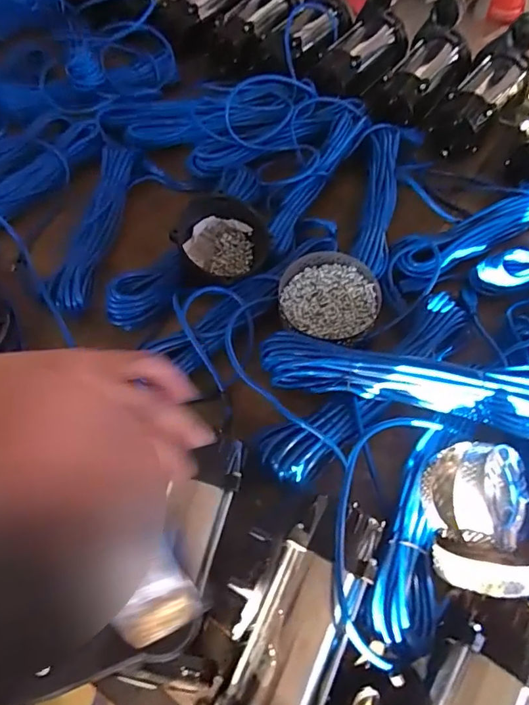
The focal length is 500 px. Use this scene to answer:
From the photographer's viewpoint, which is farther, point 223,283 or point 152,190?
point 152,190

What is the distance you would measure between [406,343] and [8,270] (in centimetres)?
62.9

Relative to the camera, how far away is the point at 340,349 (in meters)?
0.606

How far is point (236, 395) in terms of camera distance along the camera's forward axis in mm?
631

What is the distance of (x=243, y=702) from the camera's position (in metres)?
0.412

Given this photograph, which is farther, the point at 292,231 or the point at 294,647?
the point at 292,231

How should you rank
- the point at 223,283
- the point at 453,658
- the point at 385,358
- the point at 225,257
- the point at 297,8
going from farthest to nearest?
the point at 297,8 → the point at 225,257 → the point at 223,283 → the point at 385,358 → the point at 453,658

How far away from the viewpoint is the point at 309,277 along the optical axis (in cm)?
69.7

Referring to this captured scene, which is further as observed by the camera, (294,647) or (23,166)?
(23,166)

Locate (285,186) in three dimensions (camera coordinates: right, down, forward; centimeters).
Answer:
(3.5, -27.0, 81.2)

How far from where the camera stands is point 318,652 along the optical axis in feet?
1.440

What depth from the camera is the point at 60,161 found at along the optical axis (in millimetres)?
892

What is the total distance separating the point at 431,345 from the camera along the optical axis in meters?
0.651

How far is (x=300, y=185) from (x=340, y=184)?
0.130 m

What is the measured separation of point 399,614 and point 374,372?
0.257 m

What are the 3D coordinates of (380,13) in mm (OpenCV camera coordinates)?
(239, -697, 1021)

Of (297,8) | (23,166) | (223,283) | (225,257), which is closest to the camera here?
(223,283)

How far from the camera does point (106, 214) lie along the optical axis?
0.813m

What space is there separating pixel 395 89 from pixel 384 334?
0.525 metres

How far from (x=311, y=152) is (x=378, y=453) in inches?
20.78

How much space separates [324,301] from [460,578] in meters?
0.378

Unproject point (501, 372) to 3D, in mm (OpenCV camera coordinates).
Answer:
(277, 23, 567)

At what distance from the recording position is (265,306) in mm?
696
